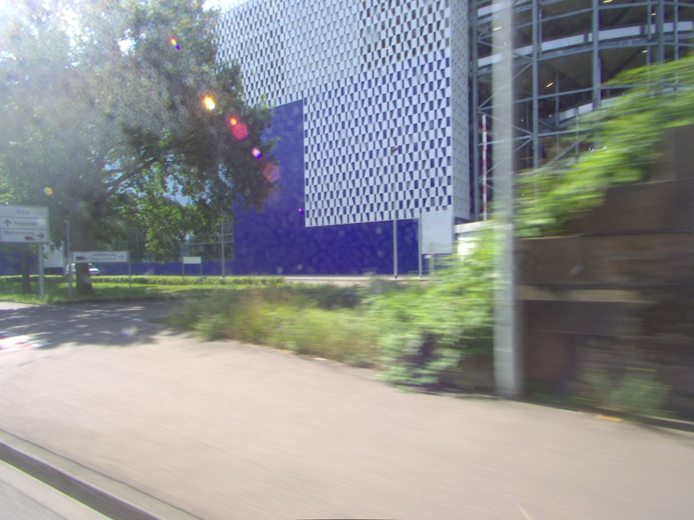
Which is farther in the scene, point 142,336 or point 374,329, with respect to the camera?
point 142,336

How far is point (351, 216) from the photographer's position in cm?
3932

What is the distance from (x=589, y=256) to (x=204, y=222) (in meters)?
23.3

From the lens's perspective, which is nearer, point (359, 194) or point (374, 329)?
point (374, 329)

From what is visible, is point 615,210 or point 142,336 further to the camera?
point 142,336

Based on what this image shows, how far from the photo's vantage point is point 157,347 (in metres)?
7.12

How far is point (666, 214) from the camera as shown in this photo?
3.69 metres

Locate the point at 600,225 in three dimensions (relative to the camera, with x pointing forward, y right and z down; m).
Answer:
(3.95, 2.33, -0.31)

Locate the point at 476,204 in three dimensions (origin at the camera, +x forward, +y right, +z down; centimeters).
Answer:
(3819, 1149, -478)

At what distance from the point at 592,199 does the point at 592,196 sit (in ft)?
0.25

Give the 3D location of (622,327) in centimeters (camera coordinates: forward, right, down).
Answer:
(378, 244, 58)

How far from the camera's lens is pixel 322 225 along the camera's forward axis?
41117 millimetres

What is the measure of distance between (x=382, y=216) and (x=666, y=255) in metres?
34.3

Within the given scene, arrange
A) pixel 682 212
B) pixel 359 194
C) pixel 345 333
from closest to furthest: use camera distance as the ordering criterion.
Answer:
pixel 682 212 < pixel 345 333 < pixel 359 194

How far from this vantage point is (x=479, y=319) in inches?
174

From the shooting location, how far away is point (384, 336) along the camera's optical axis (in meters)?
5.91

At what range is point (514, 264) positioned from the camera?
13.4 feet

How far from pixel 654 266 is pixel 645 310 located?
38 cm

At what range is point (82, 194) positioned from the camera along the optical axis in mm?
18529

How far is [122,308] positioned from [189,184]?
10975mm

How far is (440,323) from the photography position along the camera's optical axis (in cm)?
521

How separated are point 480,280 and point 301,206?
1505 inches

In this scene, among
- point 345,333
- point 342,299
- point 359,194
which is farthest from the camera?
point 359,194
